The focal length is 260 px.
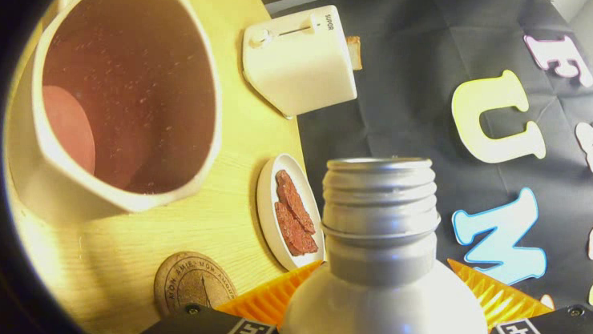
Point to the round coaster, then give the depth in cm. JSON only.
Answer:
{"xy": [190, 283], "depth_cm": 21.4}

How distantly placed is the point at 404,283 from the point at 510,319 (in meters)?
0.05

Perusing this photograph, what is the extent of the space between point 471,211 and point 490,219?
0.07m

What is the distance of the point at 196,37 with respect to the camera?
4.19 inches

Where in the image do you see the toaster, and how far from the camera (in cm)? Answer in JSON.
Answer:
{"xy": [300, 59], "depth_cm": 35.9}

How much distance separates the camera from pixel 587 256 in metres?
0.42

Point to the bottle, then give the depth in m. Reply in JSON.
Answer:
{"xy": [383, 296], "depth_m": 0.068}

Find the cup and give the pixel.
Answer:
(127, 94)

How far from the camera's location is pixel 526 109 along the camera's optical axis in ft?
1.78

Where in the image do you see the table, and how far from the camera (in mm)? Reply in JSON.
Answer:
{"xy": [219, 215], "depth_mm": 298}

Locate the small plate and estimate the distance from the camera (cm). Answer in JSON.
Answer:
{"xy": [271, 215], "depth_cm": 34.6}

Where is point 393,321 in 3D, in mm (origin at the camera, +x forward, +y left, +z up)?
(61, -24, -53)

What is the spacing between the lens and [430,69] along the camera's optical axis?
624mm

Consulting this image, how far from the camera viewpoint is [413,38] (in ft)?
2.12

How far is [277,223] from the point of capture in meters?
0.34

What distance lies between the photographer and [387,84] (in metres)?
0.65

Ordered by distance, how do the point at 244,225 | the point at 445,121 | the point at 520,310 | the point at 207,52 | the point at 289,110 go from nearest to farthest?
1. the point at 520,310
2. the point at 207,52
3. the point at 244,225
4. the point at 289,110
5. the point at 445,121

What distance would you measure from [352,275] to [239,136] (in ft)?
1.06

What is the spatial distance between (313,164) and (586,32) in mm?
2000

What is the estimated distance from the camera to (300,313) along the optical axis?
3.13 inches

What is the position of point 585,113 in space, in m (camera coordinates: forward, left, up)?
(0.480, -0.991, 0.230)

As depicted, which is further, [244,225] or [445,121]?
[445,121]
